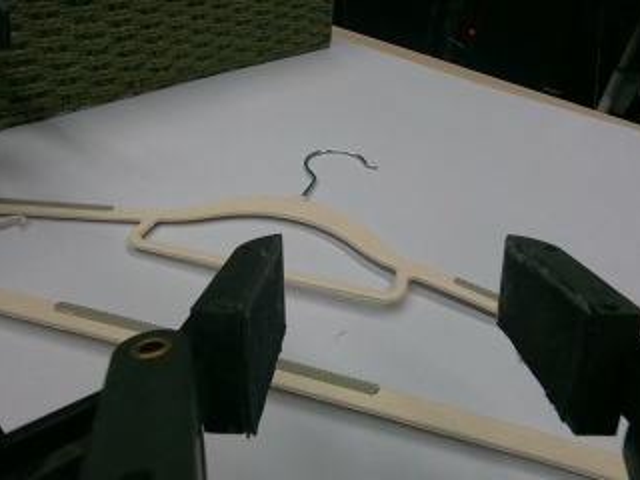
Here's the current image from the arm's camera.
Is distance camera to the point at [543, 131] smaller than 30 inches?
Yes.
what depth is the point at [591, 31] at
(in inches) Reply in plain English.
About 63.7 inches from the camera.
What depth does the camera see the point at [593, 413] at? (in inches) Reply in plain English.
The depth is 2.8 inches.
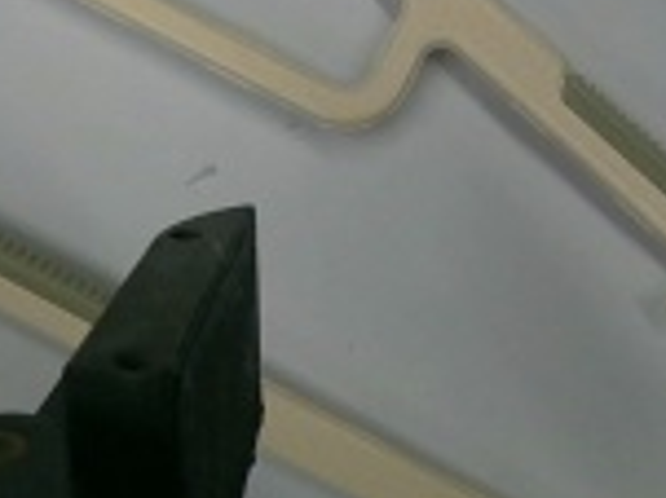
Is distance camera to the point at [77, 107] smaller than 9 inches?
Yes.
what depth is the point at [183, 11] at
(in inches) Reply in plain English.
About 6.9 inches from the camera.
What depth does the camera see the point at [302, 297] at? (in inches) Reply in plain English.
The depth is 7.0 inches.
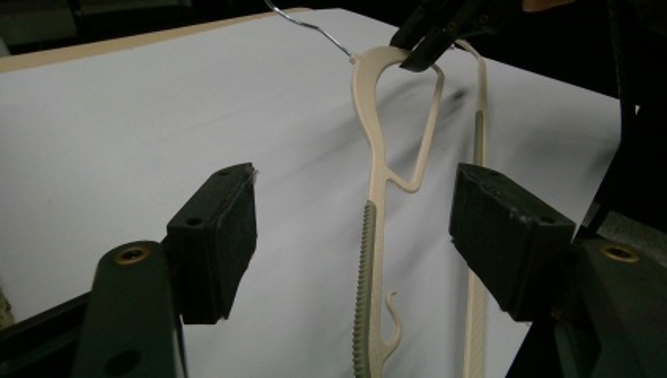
Is distance camera to the point at [189, 167] smaller than 20 inches?
Yes.
what depth is the point at [636, 262] at
(in inches) Reply in plain English.
About 2.5 inches from the camera.
What depth does the camera see the point at [430, 260] at? (in inches) Reply in plain English.
The depth is 8.6 inches.
